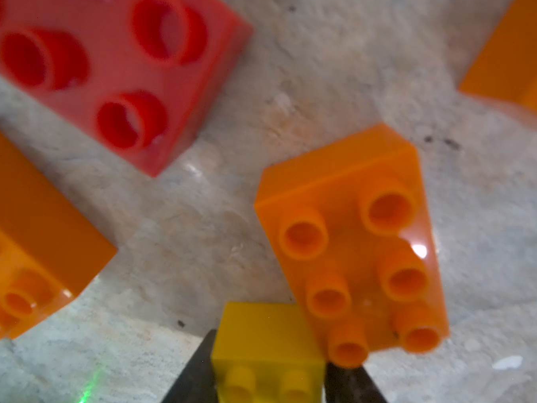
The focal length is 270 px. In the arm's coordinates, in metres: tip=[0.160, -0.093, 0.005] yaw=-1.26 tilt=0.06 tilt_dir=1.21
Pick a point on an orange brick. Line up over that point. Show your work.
Orange brick: pixel (353, 242)
Where the gripper would land: (273, 337)
Gap right in the picture ≈ 0.017 m
Gap up in the picture ≈ 0.054 m
Picture right, in the arm's axes = (cos(yaw), sin(yaw)) = (cos(-1.26), sin(-1.26)) = (0.306, -0.952)
Picture up, in the arm's axes = (-sin(yaw), cos(yaw)) = (0.952, 0.306)
Move = gap right * picture right + gap up * picture up = 0.017 * (0.306, -0.952) + 0.054 * (0.952, 0.306) = (0.057, 0.000) m
Target = tip + move = (0.160, -0.093) + (0.057, 0.000) = (0.217, -0.093) m
Length of the move = sqrt(0.057^2 + 0.000^2) = 0.057 m
Lined up to begin with (within 0.02 m)? 0.057 >= 0.02, so no
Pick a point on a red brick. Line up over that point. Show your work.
Red brick: pixel (76, 39)
Where the gripper would land: (273, 337)
Gap right in the picture ≈ -0.030 m
Gap up in the picture ≈ 0.089 m
Picture right, in the arm's axes = (cos(yaw), sin(yaw)) = (cos(-1.26), sin(-1.26)) = (0.306, -0.952)
Picture up, in the arm's axes = (-sin(yaw), cos(yaw)) = (0.952, 0.306)
Move = gap right * picture right + gap up * picture up = -0.030 * (0.306, -0.952) + 0.089 * (0.952, 0.306) = (0.076, 0.056) m
Target = tip + move = (0.160, -0.093) + (0.076, 0.056) = (0.236, -0.037) m
Length of the move = sqrt(0.076^2 + 0.056^2) = 0.094 m
Lined up to begin with (within 0.02 m)? 0.094 >= 0.02, so no
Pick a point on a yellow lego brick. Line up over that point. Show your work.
Yellow lego brick: pixel (266, 349)
Where the gripper would land: (273, 337)
Gap right in the picture ≈ -0.001 m
Gap up in the picture ≈ 0.017 m (measured parallel to the ground, though from here the point appears below the landing spot)
Picture right, in the arm's axes = (cos(yaw), sin(yaw)) = (cos(-1.26), sin(-1.26)) = (0.306, -0.952)
Picture up, in the arm's axes = (-sin(yaw), cos(yaw)) = (0.952, 0.306)
Move = gap right * picture right + gap up * picture up = -0.001 * (0.306, -0.952) + 0.017 * (0.952, 0.306) = (0.016, 0.006) m
Target = tip + move = (0.160, -0.093) + (0.016, 0.006) = (0.176, -0.087) m
Length of the move = sqrt(0.016^2 + 0.006^2) = 0.017 m
Lined up to begin with (within 0.02 m)? 0.017 < 0.02, so yes
